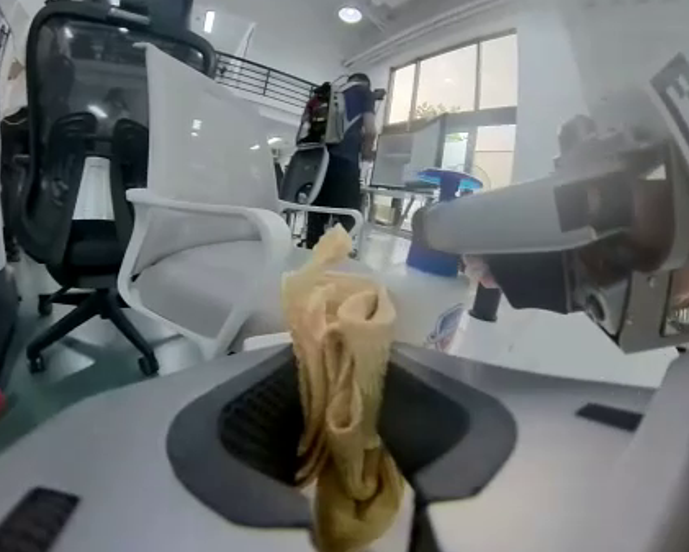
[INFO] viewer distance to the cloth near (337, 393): 99mm
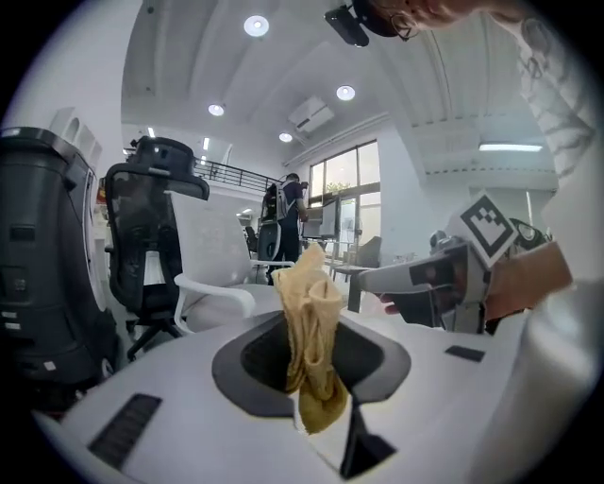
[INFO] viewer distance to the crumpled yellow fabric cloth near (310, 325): 80mm
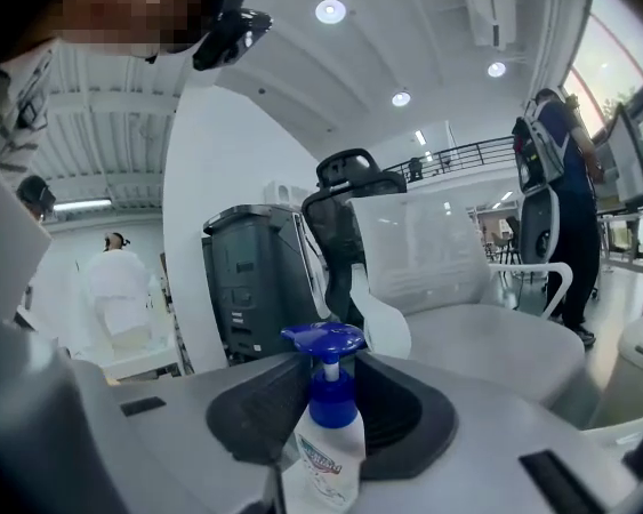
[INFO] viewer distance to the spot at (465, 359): 232mm
